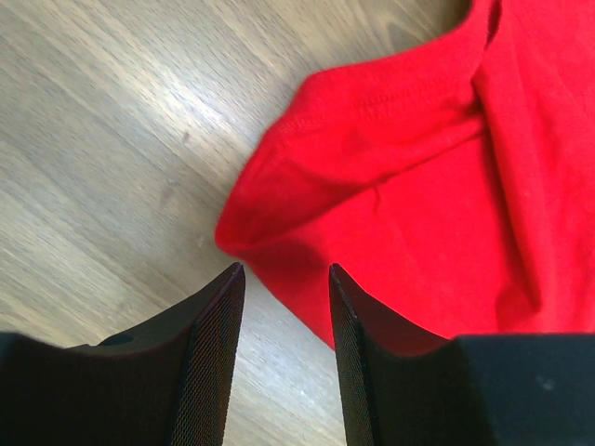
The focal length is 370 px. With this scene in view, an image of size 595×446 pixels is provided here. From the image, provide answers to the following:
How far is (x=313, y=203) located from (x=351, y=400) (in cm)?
10.8

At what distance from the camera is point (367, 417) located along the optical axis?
6.0cm

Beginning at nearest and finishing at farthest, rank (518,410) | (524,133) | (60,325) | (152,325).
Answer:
(518,410) → (152,325) → (60,325) → (524,133)

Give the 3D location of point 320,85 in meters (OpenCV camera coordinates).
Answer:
(0.009, -0.062, 0.159)

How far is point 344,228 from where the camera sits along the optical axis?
0.581 ft

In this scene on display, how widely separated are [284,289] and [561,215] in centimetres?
17.6

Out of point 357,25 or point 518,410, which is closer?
point 518,410

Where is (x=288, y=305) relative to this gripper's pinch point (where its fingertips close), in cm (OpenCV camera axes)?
(0.1, 2.0, 3.1)

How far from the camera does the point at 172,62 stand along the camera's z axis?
154mm

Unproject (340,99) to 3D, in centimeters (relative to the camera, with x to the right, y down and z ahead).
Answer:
(1.8, -5.7, 16.2)

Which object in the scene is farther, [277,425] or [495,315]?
[495,315]

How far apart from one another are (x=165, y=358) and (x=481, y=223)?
18.8 cm

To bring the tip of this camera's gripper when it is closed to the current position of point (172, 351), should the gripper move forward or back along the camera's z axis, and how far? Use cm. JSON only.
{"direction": "back", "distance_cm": 8.2}

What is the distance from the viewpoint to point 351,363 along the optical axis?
7.6 centimetres

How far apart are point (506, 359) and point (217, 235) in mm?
148

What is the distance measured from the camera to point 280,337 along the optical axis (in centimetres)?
18.7

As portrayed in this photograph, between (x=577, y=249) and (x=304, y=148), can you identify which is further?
(x=577, y=249)

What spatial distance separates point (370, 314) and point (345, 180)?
3.62 inches

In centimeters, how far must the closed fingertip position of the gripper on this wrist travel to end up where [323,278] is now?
3.6

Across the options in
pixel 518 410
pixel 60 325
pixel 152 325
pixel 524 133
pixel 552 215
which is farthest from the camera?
pixel 552 215

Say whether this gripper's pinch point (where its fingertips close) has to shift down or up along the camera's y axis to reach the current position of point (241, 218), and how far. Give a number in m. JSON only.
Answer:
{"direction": "up", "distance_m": 0.023}

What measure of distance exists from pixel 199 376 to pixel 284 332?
0.109 meters

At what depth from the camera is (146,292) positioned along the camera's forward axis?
0.167 meters

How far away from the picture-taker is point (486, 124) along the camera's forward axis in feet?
0.610

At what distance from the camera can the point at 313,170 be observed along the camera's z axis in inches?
6.63

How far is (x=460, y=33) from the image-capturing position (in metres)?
0.164

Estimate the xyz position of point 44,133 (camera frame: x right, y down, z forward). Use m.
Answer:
(-0.104, -0.038, 0.147)
